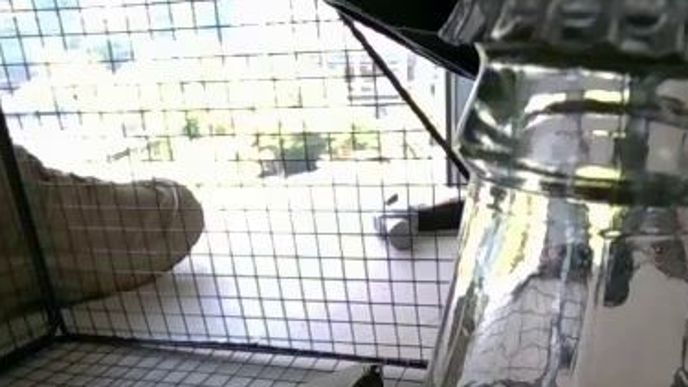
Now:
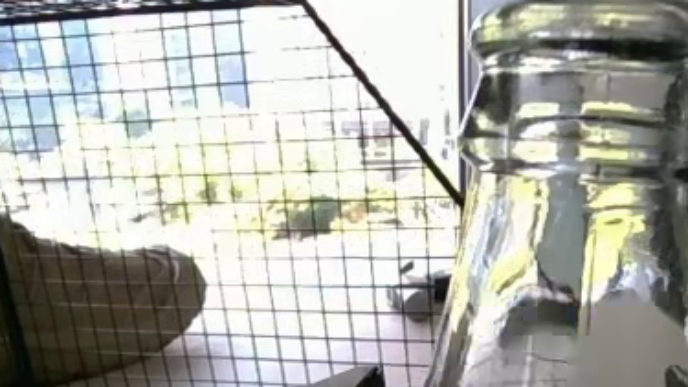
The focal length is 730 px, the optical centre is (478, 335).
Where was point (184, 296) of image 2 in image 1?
[189, 219]
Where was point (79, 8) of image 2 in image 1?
out of view
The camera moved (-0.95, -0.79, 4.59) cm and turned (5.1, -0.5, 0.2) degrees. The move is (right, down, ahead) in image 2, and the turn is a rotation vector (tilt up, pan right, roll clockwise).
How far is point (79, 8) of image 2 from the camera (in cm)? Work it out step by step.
In image 1: out of view, so can't triangulate
Depth by eye ≈ 30.3 cm
